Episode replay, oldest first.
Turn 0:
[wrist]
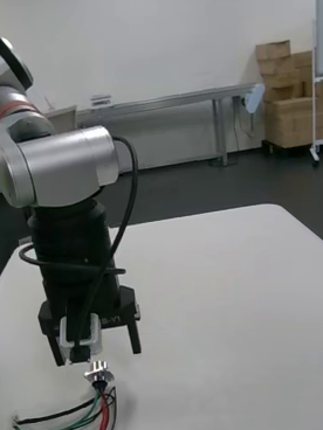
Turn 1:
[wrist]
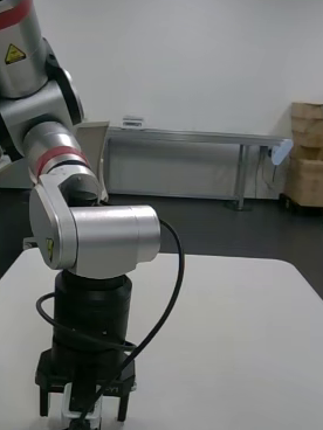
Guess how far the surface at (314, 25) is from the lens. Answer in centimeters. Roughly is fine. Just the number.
500
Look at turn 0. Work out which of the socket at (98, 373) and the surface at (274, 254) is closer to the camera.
socket at (98, 373)
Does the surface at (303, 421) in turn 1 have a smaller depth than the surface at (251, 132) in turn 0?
Yep
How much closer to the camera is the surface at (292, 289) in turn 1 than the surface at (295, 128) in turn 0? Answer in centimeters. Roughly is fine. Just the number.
389
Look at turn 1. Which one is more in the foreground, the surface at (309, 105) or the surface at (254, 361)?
surface at (254, 361)
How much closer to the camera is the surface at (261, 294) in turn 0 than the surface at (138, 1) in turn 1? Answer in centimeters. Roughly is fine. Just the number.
411
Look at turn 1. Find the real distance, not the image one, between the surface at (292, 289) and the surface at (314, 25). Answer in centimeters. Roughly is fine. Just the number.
462
